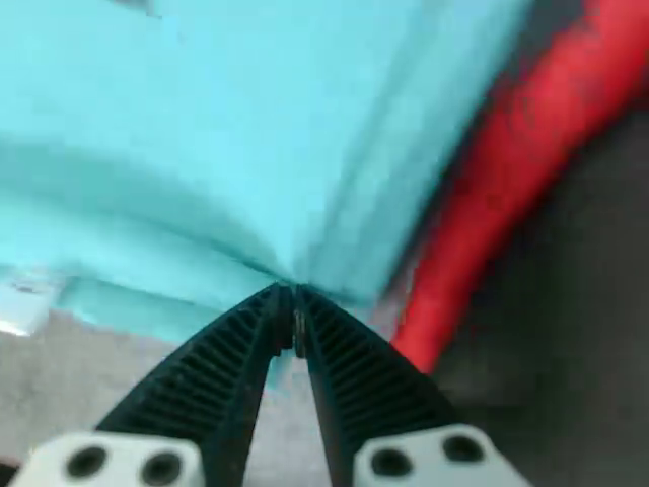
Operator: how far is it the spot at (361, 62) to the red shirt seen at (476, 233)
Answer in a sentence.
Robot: The real-world distance between the spot at (361, 62) and the red shirt seen at (476, 233) is approximately 54 millimetres.
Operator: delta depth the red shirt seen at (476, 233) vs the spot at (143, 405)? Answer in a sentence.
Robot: Compared with the spot at (143, 405), the red shirt seen at (476, 233) is farther from the lens by 38 millimetres.
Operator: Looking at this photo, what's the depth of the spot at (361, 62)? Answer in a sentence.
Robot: From where the picture was taken, the spot at (361, 62) is about 111 millimetres away.
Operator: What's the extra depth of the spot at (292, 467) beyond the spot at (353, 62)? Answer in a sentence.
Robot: With the spot at (353, 62) set to zero depth, the spot at (292, 467) sits at 117 millimetres.
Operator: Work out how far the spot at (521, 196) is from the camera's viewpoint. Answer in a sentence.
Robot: From the viewpoint of this photo, the spot at (521, 196) is 116 millimetres away.
